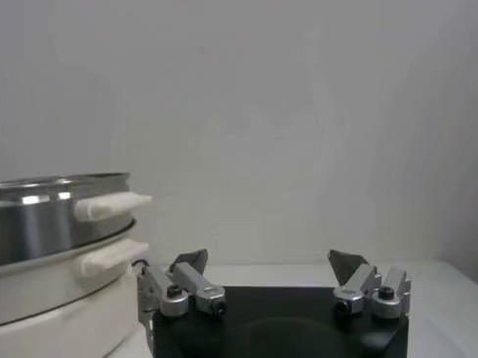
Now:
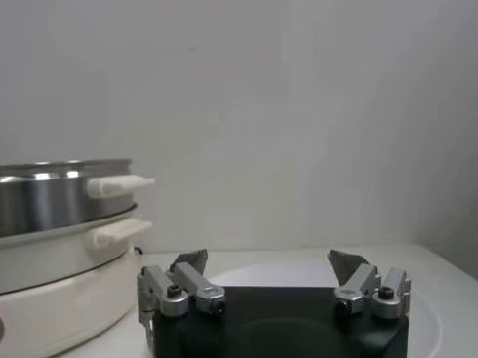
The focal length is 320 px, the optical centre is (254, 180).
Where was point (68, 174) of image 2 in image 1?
[60, 195]
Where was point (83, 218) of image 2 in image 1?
[73, 243]
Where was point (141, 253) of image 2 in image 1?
[148, 266]
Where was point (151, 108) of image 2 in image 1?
[158, 117]
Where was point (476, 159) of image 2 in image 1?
out of view
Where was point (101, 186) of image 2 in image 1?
[90, 209]
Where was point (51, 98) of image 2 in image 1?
[58, 106]
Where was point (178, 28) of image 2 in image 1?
[185, 34]
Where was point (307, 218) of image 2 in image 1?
[320, 232]
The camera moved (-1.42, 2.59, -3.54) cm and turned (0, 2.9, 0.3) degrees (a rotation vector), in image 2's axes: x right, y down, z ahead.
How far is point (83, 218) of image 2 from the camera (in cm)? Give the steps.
Match in image 1: (73, 243)
Lens distortion: small
With the camera's turn undone = (73, 243) rotated by (0, -2.9, -0.3) degrees = (51, 246)
Shift in x = 51 - 83 = -32 px
Pixels from centre = 51 - 254 = -203 px
Depth = (focal length · move right - pixels from centre · move ahead) / shift = (320 · (-1.42) - (-203) · (-3.54)) / (-32) = (-454.4 - 718.62) / (-32) = -1173.02 / (-32) = 36.7 cm
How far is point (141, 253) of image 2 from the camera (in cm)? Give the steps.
Match in image 1: (148, 266)
Lens distortion: small
With the camera's turn undone = (148, 266) rotated by (0, -2.9, -0.3) degrees = (130, 268)
Shift in y = 268 - 253 = 15 px
Pixels from centre = 268 - 180 = 88 px
Depth = (focal length · move down - pixels from centre · move ahead) / shift = (320 · 2.59 - 88 · (-3.54)) / 15 = (828.8 - (-311.52)) / 15 = 1140.32 / 15 = 76.0 cm
